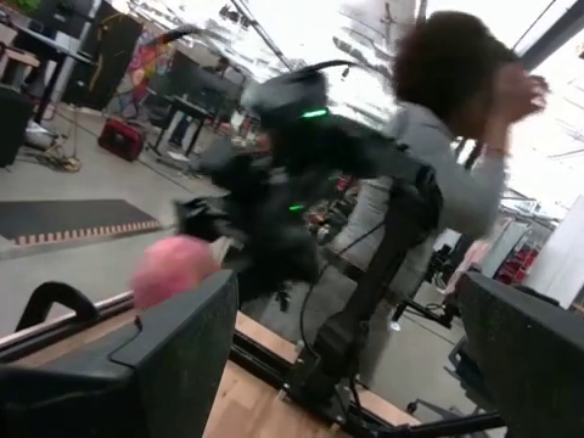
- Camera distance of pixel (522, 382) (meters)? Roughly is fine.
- Approximately 0.08 meters.
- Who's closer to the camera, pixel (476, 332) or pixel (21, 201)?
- Pixel (476, 332).
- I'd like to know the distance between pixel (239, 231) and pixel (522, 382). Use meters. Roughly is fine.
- Approximately 0.32 meters.
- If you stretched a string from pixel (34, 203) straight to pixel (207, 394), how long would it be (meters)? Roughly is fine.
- Approximately 3.44 meters.
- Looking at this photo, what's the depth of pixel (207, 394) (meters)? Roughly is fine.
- Approximately 0.09 meters.
